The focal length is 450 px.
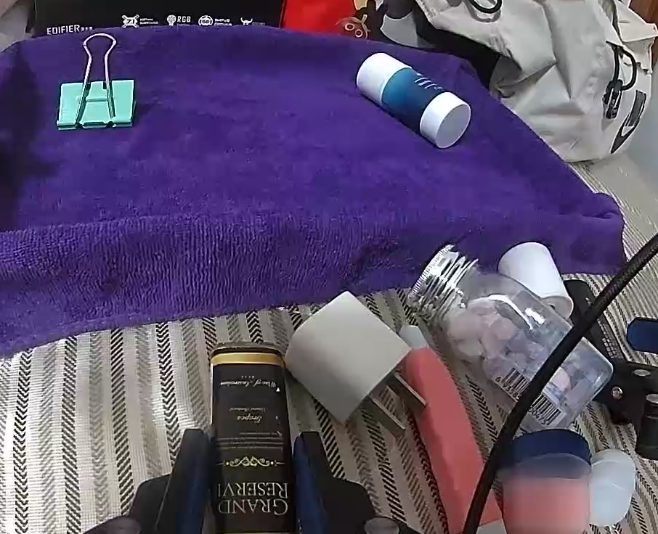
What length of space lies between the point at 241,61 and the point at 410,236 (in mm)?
197

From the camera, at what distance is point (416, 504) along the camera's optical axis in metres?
0.122

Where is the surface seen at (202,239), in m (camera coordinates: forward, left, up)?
(0.128, 0.037, 0.009)

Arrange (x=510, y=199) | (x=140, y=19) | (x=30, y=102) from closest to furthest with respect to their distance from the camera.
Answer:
(x=30, y=102) → (x=510, y=199) → (x=140, y=19)

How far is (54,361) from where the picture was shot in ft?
0.398

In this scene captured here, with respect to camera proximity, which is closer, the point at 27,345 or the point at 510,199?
the point at 27,345

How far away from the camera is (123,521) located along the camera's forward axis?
0.066m

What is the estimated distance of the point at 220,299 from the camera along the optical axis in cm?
14.5

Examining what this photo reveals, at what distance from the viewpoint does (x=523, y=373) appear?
0.148 metres

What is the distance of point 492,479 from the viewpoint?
0.403 feet

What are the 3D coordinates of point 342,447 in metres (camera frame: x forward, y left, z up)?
(0.130, -0.005, -0.055)

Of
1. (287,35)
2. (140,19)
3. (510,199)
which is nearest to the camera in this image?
(510,199)

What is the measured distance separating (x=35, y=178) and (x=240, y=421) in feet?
0.488

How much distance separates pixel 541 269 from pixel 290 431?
13.2cm

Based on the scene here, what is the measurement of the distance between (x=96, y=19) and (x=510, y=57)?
1.077 ft

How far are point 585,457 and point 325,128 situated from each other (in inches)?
8.46

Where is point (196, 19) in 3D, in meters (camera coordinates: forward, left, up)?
(0.328, 0.101, 0.216)

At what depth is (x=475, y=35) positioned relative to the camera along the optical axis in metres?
0.304

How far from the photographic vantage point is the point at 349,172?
0.749 ft

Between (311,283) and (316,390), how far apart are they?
0.133 ft

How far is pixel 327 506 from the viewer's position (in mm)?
80

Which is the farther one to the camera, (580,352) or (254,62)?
(254,62)

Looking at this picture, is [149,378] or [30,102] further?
[30,102]
